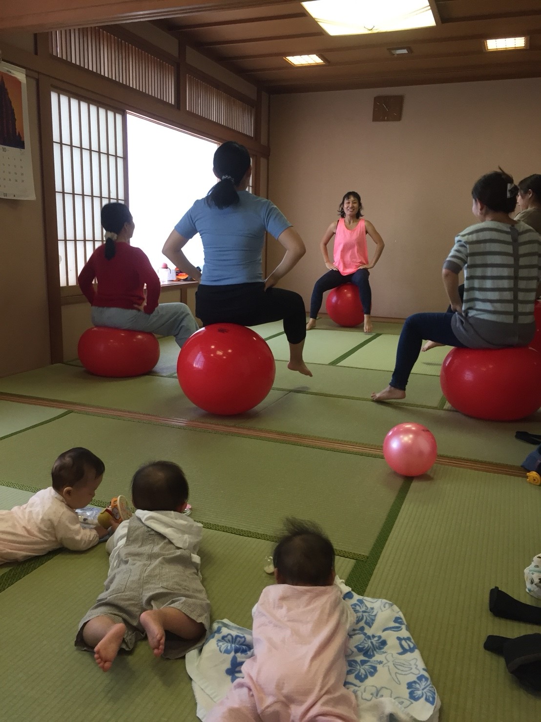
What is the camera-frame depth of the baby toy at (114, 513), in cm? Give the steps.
Edges: (97, 522), (130, 506)
Actual size parallel to the image plane ≈ 10.7 cm
Size in the image = √((130 − 97)² + (522 − 506)²) = 37 px
Focal length ≈ 580 px
Depth = focal length × actual size / size in the image = 580 × 10.7 / 37 = 167.7 cm
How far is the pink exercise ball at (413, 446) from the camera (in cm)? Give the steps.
Edges: (382, 449), (437, 449)
Actual size parallel to the image plane ≈ 20.1 cm
Size in the image = 437 − 382 = 55 px
Depth = focal length × actual size / size in the image = 580 × 20.1 / 55 = 212.0 cm
